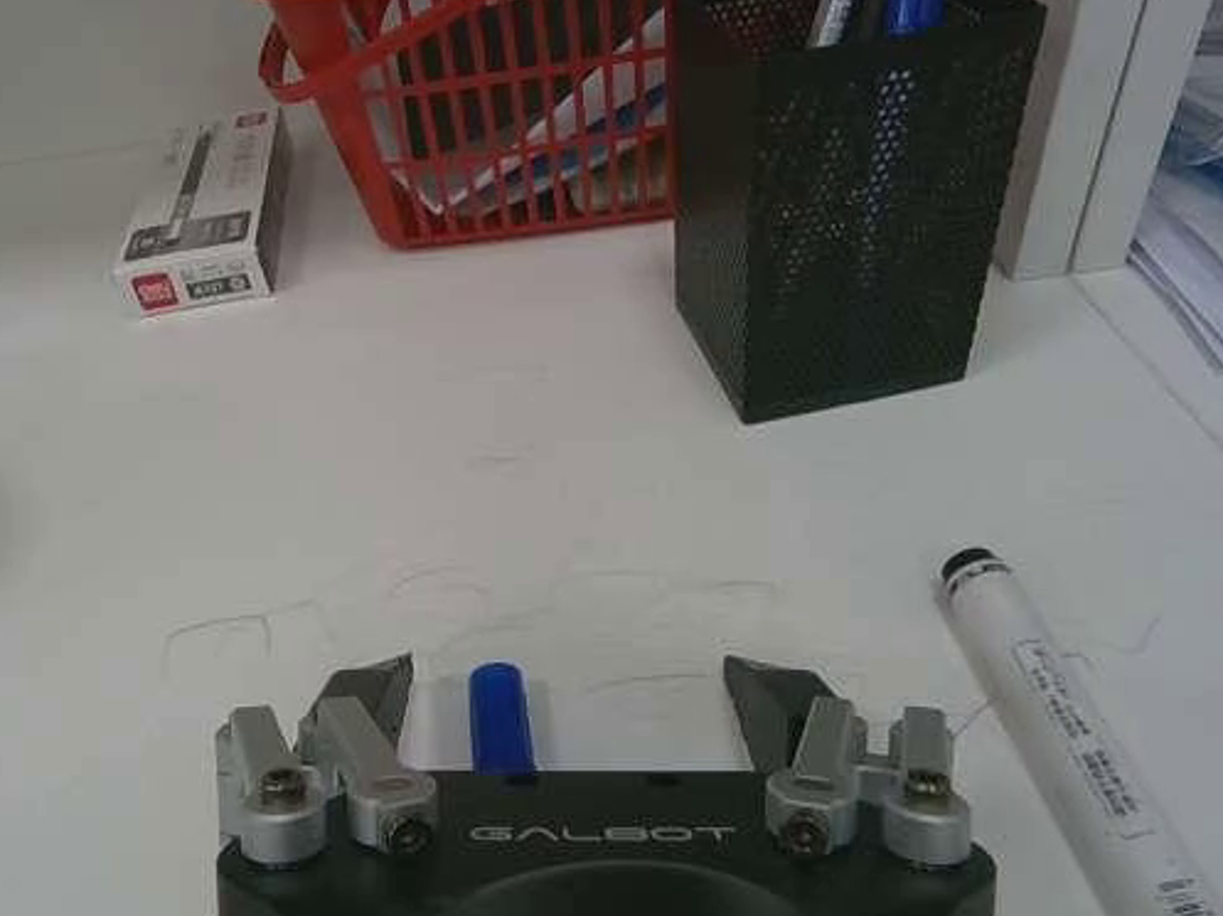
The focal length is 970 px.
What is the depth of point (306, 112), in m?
0.507
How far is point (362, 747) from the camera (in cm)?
13.9
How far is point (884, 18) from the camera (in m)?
0.265
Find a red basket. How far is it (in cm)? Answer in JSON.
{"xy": [486, 45], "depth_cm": 33.0}
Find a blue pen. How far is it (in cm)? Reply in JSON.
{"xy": [498, 715], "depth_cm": 21.1}
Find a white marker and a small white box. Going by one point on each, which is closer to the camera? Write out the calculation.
White marker: pixel (1108, 786), depth ≈ 18.3 cm
Small white box: pixel (207, 208), depth ≈ 39.9 cm
Comparison: 18.3 < 39.9
Closer to the camera: white marker
